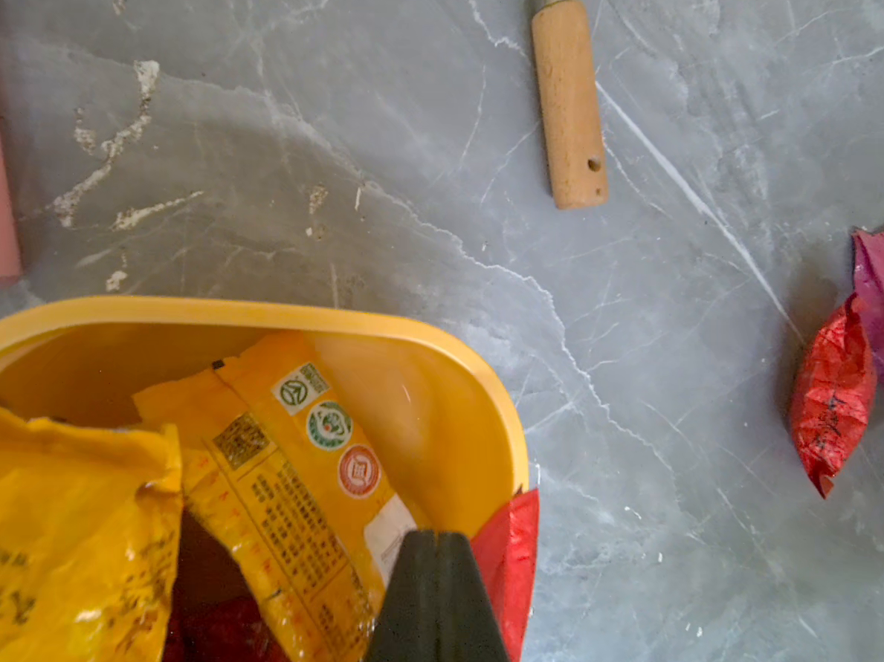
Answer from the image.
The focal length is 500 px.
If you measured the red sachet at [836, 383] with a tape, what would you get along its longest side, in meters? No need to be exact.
0.09 m

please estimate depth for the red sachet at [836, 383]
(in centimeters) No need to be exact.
25 cm

